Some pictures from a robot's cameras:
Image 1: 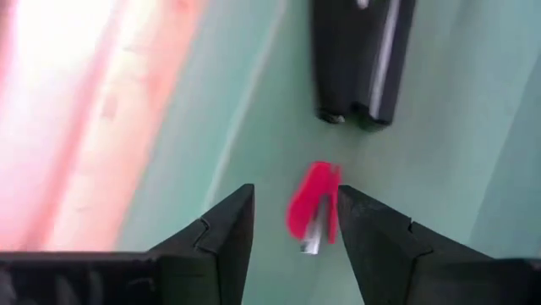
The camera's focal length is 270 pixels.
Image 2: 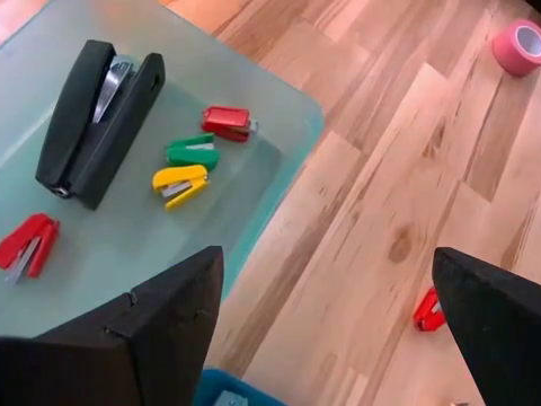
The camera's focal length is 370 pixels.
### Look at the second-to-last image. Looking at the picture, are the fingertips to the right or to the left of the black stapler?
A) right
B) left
B

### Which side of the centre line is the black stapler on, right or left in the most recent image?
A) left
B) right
A

